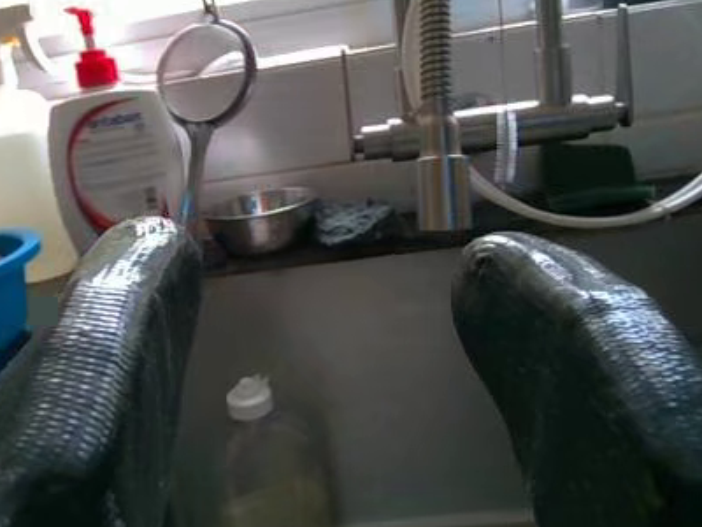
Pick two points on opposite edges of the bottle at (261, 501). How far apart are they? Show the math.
Physical size: about 7.3 cm
Opposite edges: (223, 507), (325, 491)
Size in pixels = sqrt((325 - 223)^2 + (507 - 491)^2) = 103 px
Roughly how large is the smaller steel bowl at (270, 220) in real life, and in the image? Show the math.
Physical size: about 7.4 cm
Opposite edges: (213, 233), (312, 211)
Size in pixels = sqrt((312 - 213)^2 + (233 - 211)^2) = 101 px
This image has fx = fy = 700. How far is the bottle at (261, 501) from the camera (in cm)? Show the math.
Distance from the camera = focal length * physical size / size in pixels = 700 * 7.3 / 103 = 49.6 cm
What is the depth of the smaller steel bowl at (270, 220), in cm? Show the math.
Distance from the camera = focal length * physical size / size in pixels = 700 * 7.4 / 101 = 51.3 cm
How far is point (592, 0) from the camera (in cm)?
57.1
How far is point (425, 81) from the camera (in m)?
0.315
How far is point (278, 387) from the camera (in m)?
0.525
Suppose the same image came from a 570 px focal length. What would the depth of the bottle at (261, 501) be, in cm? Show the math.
Distance from the camera = focal length * physical size / size in pixels = 570 * 7.3 / 103 = 40.4 cm
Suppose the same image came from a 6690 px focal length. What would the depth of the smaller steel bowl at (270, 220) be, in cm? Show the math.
Distance from the camera = focal length * physical size / size in pixels = 6690 * 7.4 / 101 = 490.2 cm
